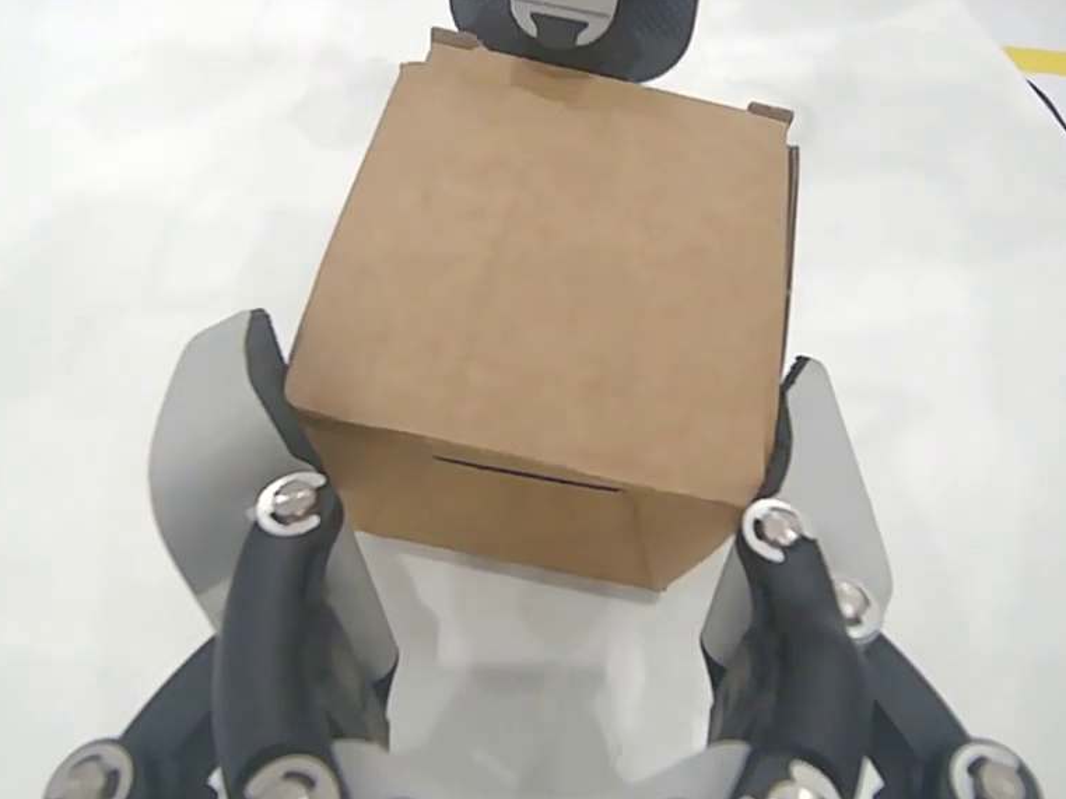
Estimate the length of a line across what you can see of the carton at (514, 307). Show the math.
Real size ≈ 8.0 cm
Endpoints: (323, 263), (783, 371)
Apparent size = √((783 - 323)² + (371 - 263)²) = 473 px
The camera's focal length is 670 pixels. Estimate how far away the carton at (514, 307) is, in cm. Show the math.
Distance = focal length × real size / apparent size = 670 × 8.0 / 473 = 11.3 cm
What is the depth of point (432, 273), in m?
0.113
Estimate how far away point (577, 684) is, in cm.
15.7
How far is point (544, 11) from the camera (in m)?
0.136
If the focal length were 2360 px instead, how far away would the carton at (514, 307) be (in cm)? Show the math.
Distance = focal length × real size / apparent size = 2360 × 8.0 / 473 = 39.9 cm
